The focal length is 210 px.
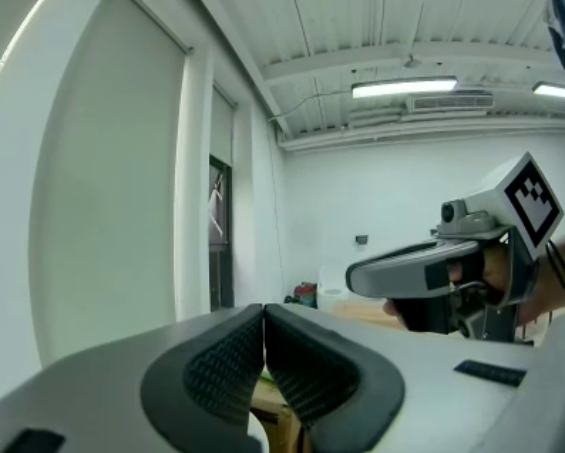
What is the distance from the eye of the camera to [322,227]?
10.422 feet

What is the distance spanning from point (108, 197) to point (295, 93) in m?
2.350

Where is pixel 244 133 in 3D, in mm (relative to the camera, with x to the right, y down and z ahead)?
(-369, -916, 1955)

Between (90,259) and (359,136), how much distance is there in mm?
3106

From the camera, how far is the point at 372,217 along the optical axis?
303.8 centimetres

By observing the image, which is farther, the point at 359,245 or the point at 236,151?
the point at 359,245

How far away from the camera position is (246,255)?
1.909 m

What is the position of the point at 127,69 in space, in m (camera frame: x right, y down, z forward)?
(-0.775, -0.787, 0.746)

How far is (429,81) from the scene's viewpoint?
64.44 inches

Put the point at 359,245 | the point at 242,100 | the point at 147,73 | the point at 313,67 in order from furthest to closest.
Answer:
the point at 359,245 > the point at 242,100 > the point at 313,67 > the point at 147,73

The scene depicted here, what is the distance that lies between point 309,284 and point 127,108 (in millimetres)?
2986

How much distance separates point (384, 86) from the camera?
1.764 meters

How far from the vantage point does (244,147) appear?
1948mm

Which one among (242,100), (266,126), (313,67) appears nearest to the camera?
(313,67)

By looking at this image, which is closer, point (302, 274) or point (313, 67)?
point (313, 67)

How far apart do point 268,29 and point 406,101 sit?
204.1cm

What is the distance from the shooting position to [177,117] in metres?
1.166

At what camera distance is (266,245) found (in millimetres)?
2219

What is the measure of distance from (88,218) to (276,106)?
222.0 centimetres

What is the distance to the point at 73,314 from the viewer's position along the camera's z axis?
1.897 feet

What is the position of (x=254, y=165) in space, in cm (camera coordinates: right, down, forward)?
(-26.5, -57.2, 195.6)

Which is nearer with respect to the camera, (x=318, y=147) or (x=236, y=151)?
(x=236, y=151)

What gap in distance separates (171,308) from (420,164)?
11.588 feet
